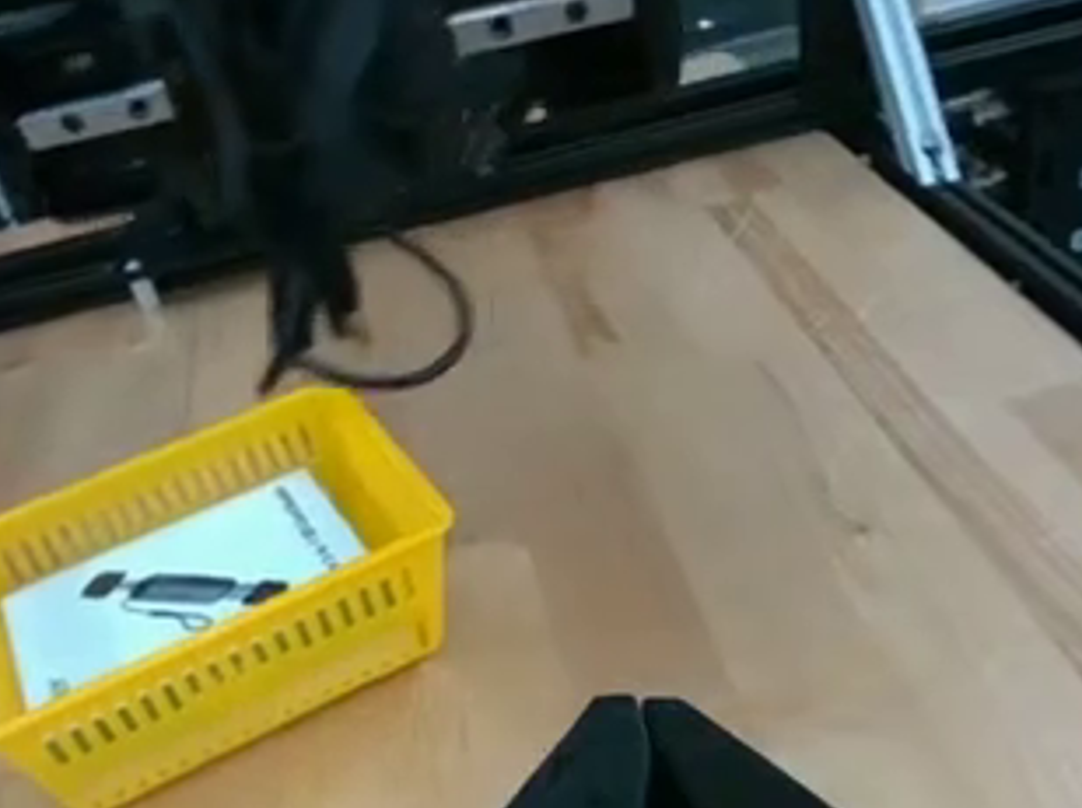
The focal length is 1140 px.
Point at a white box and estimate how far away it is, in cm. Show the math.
Location: (229, 557)
Opposite edges: (15, 653), (334, 508)
Apparent size = sqrt((334 - 15)^2 + (653 - 508)^2) = 350 px
Real size ≈ 11.4 cm
Distance from the camera = focal length * real size / apparent size = 1140 * 11.4 / 350 = 37.1 cm
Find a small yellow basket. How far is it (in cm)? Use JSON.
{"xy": [229, 683], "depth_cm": 33.8}
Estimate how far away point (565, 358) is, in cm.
51.8
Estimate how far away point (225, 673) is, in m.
0.34
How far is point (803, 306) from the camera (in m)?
0.52
